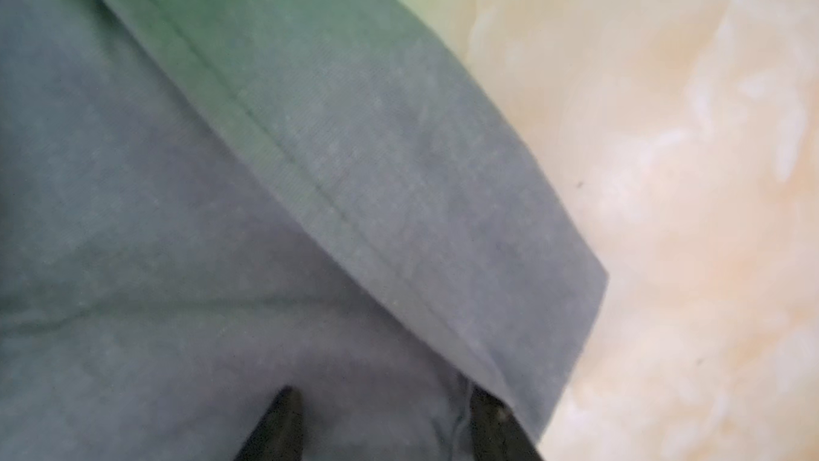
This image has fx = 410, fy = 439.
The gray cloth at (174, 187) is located 2.6 inches from the end effector's fingertips.
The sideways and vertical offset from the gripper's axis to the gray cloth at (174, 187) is 1.7 inches to the left and 1.9 inches up.
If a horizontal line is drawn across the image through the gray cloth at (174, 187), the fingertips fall below it.
